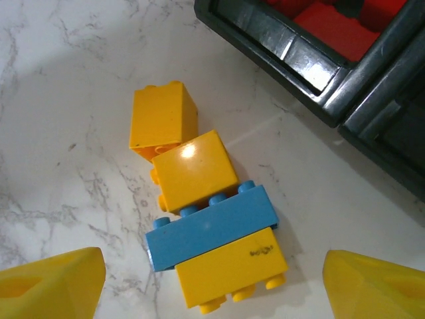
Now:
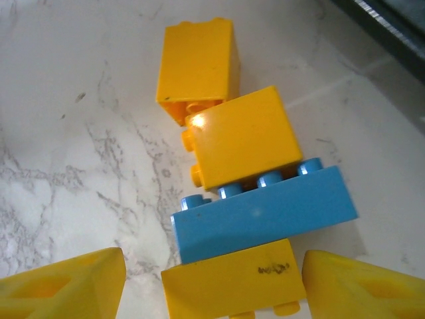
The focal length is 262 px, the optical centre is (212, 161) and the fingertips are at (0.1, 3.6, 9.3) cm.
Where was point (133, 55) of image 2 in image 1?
[114, 109]
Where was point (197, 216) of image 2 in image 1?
[163, 233]
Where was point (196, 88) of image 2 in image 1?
[159, 136]
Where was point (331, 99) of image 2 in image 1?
[268, 133]
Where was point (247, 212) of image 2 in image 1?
[199, 226]
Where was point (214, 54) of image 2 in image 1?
[171, 109]
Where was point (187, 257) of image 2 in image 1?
[157, 266]
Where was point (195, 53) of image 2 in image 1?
[157, 109]
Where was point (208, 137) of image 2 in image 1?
[169, 173]
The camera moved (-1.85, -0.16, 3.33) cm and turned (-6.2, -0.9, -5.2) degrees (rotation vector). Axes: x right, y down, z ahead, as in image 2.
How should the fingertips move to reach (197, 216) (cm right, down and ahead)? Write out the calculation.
Match in image 1: (163, 233)
Lens distortion: small
Without the rotation = (163, 233) rotated by (6.2, 0.9, 5.2) degrees = (163, 199)
Disparity in x = 163 - 197 = -34 px
Pixels from centre = 163 - 212 = -49 px
Depth = (focal length × move right - pixels from centre × move ahead) / disparity = (262 × (-1.85) - (-49) × 3.33) / (-34) = (-484.7 - (-163.17)) / (-34) = -321.53 / (-34) = 9.5 cm
Right of the camera = (x - centre x) × depth / focal length = (197 - 212) × 9.5 / 262 = -0.5 cm
Down from the camera = (y - centre y) × depth / focal length = (216 - 161) × 9.5 / 262 = 2.0 cm
From the fingertips = (right, down, depth) - fingertips = (-0.5, 2.0, 9.5) - (0.1, 3.6, 9.3) = (-0.6, -1.6, 0.2) cm
Would closing now pinch that exact spot? maybe
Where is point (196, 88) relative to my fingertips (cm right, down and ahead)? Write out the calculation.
Match in image 1: (159, 136)
Lens distortion: small
Without the rotation = (159, 136) rotated by (6.2, 0.9, 5.2) degrees = (166, 103)
Disparity in x = 166 - 196 = -30 px
Pixels from centre = 166 - 212 = -46 px
Depth = (focal length × move right - pixels from centre × move ahead) / disparity = (262 × (-1.85) - (-46) × 3.33) / (-30) = (-484.7 - (-153.18)) / (-30) = -331.52 / (-30) = 11.1 cm
Right of the camera = (x - centre x) × depth / focal length = (196 - 212) × 11.1 / 262 = -0.7 cm
Down from the camera = (y - centre y) × depth / focal length = (88 - 161) × 11.1 / 262 = -3.1 cm
From the fingertips = (right, down, depth) - fingertips = (-0.7, -3.1, 11.1) - (0.1, 3.6, 9.3) = (-0.8, -6.7, 1.8) cm
Would closing now pinch that exact spot? no
